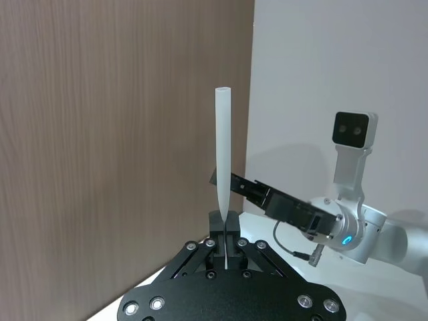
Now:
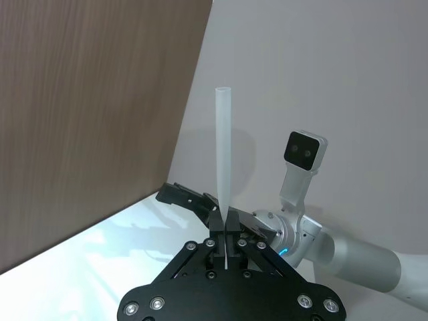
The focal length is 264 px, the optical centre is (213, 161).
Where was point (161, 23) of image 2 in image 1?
[208, 66]
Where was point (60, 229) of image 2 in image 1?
[153, 260]
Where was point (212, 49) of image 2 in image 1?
[261, 74]
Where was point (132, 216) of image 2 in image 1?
hidden
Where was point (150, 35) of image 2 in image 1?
[200, 80]
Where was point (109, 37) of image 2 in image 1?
[166, 92]
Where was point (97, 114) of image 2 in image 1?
[168, 156]
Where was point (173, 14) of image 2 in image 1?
[218, 56]
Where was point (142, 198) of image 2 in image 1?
hidden
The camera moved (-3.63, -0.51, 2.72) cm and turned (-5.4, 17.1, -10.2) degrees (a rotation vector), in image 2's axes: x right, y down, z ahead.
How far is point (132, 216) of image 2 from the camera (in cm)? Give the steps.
Match in image 1: hidden, so can't triangulate
Depth ≈ 66.1 cm
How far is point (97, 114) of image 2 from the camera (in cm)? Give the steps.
Match in image 1: (168, 156)
Lens distortion: small
With the camera's turn undone = (168, 156) rotated by (5.4, -17.1, 10.2) degrees = (84, 113)
Disparity in x = 84 − 97 = -13 px
Pixels from centre = 84 − 213 = -129 px
Depth = (focal length × move right − pixels from centre × move ahead) ÷ disparity = (264 × (-3.63) − (-129) × 2.72) ÷ (-13) = (-958.32 − (-350.88)) ÷ (-13) = -607.44 ÷ (-13) = 46.7 cm
